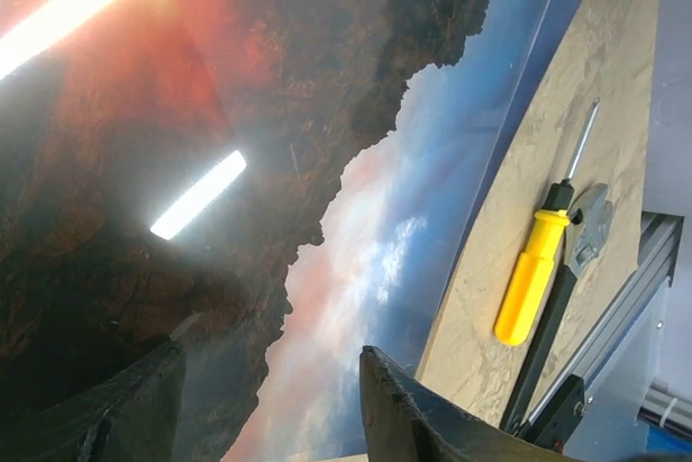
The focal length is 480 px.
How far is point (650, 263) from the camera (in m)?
0.470
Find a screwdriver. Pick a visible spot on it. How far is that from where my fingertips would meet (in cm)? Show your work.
Where the fingertips would meet: at (272, 353), depth ≈ 14.8 cm
Screwdriver: at (537, 257), depth ≈ 27.6 cm
Forward = object depth − fingertip depth = 27.6 − 14.8 = 12.8 cm
Right of the fingertips ≈ 14.5 cm
Down from the fingertips ≈ -3.4 cm
Distance = √(forward² + right² + down²) = √(12.8² + 14.5² + (-3.4)²) = 19.6 cm
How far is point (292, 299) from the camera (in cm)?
17.5
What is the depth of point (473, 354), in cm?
28.8
